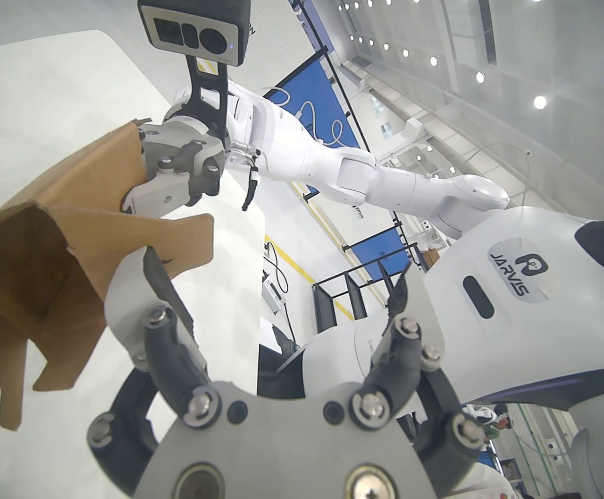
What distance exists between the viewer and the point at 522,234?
1.007ft

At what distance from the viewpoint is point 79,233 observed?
0.251 feet

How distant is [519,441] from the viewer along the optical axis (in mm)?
3233

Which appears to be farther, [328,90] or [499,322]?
[328,90]

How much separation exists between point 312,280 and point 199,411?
2448mm

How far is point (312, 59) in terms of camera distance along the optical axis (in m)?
2.310

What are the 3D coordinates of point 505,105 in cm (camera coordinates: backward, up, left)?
(-341.6, 245.6, -359.7)

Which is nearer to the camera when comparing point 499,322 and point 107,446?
point 107,446

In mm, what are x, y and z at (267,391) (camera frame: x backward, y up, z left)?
(-689, -429, 66)

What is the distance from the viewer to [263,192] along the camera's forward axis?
2436 millimetres

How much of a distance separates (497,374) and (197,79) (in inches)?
19.87

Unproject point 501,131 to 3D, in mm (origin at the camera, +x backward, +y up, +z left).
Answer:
(-3697, 2161, -3758)

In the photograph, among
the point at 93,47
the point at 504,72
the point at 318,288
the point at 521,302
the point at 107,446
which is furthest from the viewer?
the point at 504,72

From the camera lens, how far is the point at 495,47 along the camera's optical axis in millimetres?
2949

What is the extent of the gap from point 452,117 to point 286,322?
546.8cm

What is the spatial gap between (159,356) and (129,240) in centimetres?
5.5

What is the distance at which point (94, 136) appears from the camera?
327 millimetres

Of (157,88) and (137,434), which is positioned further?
(157,88)

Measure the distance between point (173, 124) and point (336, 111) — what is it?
2.994m

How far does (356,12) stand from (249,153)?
7006mm

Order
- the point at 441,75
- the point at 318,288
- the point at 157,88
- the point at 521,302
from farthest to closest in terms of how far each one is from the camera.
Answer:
the point at 441,75 → the point at 318,288 → the point at 157,88 → the point at 521,302

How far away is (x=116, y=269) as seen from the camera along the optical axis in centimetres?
9.6

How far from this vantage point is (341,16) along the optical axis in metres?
4.675
